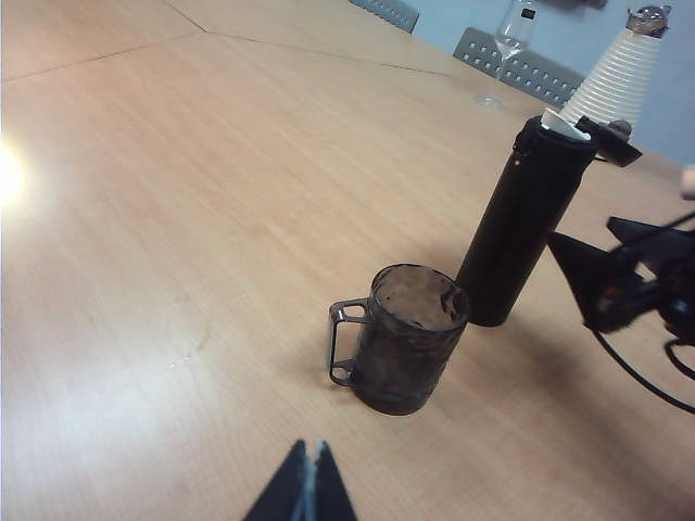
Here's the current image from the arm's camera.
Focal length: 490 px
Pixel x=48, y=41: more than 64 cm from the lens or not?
yep

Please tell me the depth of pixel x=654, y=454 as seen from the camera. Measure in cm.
around 41.8 cm

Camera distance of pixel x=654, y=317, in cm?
around 58.4 cm

